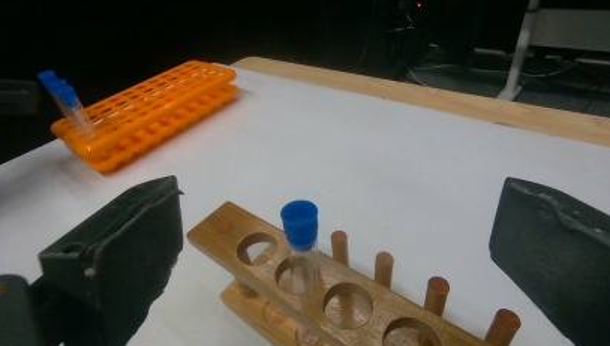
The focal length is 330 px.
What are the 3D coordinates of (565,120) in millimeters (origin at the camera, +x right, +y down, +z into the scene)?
(320, -64, 399)

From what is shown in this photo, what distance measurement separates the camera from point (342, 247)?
0.644ft

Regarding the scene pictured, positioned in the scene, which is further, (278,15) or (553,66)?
(553,66)

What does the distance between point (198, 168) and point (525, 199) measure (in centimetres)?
36.6

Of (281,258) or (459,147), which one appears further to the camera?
(459,147)

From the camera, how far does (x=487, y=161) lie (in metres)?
0.334

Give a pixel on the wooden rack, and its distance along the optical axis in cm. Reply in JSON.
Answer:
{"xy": [324, 289], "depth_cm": 15.6}

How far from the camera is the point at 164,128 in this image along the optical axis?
444 mm

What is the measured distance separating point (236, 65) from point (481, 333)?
2.167ft

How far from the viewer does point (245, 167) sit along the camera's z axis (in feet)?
1.263

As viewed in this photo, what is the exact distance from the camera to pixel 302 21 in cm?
161.1

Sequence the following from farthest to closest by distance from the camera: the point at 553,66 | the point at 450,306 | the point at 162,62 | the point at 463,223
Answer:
the point at 553,66 → the point at 162,62 → the point at 463,223 → the point at 450,306

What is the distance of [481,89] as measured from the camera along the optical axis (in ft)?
5.562

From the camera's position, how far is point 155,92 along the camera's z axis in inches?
18.94

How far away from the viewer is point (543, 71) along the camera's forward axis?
172.4cm

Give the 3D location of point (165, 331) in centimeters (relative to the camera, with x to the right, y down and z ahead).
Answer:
(-10.3, 11.8, 23.9)

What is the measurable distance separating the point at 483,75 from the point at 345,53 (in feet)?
2.655

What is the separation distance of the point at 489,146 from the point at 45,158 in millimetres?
589
